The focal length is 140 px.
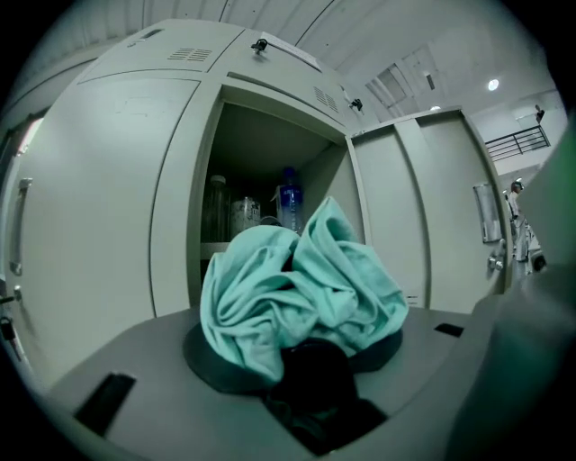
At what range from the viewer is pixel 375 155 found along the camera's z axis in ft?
0.707

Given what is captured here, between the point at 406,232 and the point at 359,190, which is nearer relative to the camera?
the point at 406,232

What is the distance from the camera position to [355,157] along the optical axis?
0.772ft

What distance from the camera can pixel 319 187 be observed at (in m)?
0.344

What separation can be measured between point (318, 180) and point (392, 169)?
0.609ft

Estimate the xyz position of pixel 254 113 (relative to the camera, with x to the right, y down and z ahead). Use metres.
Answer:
(-0.058, -0.192, 0.183)

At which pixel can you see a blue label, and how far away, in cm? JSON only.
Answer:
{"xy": [288, 197], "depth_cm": 38.1}

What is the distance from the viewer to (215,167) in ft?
1.113

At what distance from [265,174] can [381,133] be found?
0.335 metres

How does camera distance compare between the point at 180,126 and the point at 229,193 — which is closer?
the point at 180,126

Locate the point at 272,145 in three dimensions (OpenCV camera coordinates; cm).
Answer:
(-4.0, -19.6, 28.9)

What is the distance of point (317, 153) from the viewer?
0.333m

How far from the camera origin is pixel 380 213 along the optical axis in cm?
21.3

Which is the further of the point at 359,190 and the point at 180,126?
the point at 359,190

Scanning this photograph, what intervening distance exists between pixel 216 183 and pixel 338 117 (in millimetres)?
327

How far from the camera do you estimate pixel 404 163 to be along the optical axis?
18.0 cm

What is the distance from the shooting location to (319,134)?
0.235 meters

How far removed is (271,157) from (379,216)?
0.972 ft
